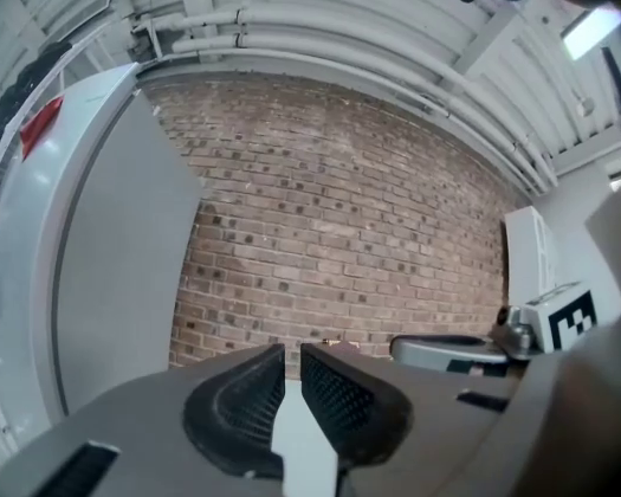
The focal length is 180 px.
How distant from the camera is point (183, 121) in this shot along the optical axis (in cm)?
77.2

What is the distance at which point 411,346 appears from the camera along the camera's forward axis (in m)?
0.149

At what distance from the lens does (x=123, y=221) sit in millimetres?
276

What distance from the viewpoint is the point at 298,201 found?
81.1 centimetres

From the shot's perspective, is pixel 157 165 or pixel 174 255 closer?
pixel 157 165

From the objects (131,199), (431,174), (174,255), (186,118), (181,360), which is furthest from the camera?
(431,174)

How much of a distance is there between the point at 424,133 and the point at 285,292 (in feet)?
4.822

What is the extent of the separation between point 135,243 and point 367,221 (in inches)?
35.53

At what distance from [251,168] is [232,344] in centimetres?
81.7

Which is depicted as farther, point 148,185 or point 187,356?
point 187,356

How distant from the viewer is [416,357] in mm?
145

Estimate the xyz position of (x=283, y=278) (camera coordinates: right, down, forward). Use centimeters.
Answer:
(-11.4, 12.8, 73.9)

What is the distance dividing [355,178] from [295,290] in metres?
0.642

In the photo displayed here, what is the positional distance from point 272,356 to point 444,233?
3.966 ft

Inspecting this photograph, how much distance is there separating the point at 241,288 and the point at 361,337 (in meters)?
0.579

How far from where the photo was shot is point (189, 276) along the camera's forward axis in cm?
65.8

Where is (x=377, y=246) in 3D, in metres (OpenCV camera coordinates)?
(0.328, -0.009, 0.850)

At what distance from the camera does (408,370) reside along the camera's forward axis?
0.203ft

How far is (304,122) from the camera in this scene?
90.5 cm

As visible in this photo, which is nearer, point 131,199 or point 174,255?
point 131,199

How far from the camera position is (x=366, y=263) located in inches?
32.38

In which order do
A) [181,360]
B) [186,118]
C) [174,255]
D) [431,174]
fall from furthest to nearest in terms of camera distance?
[431,174] → [186,118] → [181,360] → [174,255]

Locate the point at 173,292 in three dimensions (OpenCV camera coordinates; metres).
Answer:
(-0.514, 0.169, 0.545)
